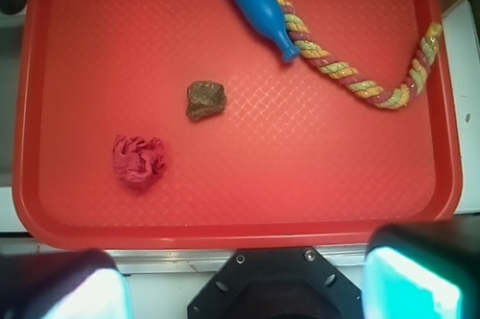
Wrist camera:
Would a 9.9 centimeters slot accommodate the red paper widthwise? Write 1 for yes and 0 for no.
1
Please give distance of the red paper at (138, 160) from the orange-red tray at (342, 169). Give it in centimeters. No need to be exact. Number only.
18
